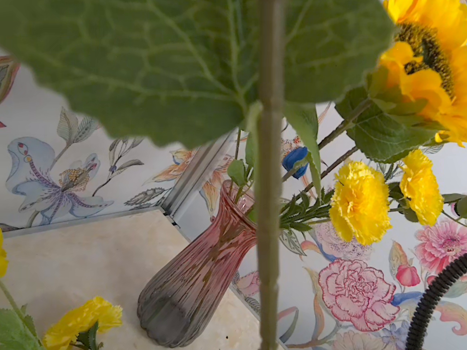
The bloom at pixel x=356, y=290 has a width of 13 centimeters.
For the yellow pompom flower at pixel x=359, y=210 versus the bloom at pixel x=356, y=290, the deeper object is the bloom.
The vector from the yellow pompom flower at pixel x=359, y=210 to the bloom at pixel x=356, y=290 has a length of 43 centimeters.
